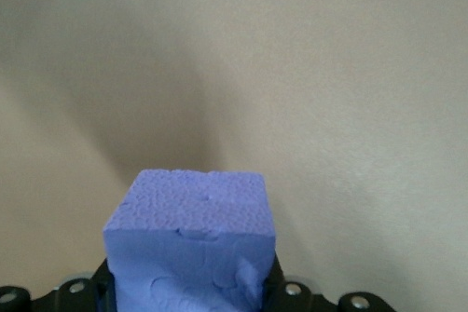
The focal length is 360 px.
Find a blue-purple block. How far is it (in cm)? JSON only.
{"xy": [189, 237], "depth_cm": 11.7}
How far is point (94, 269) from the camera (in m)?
0.264
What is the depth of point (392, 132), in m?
0.229
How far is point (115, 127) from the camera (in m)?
0.242
